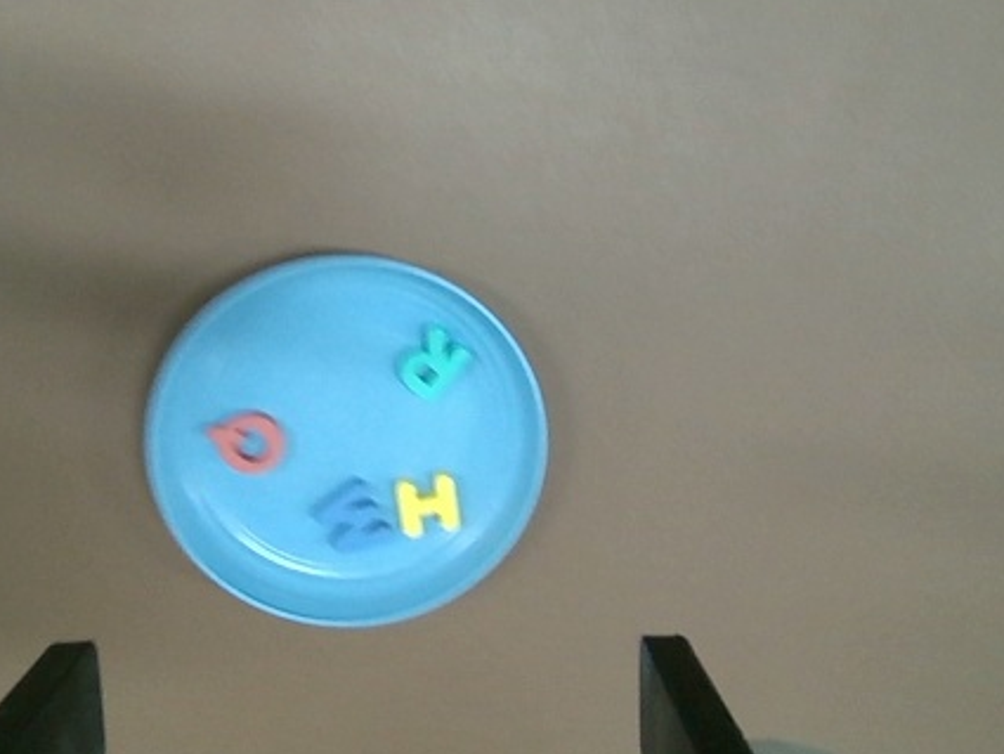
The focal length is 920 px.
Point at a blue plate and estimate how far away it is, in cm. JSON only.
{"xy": [346, 426], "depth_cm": 47.4}
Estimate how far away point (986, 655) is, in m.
0.553
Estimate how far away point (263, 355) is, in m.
0.460
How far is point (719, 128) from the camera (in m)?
0.456
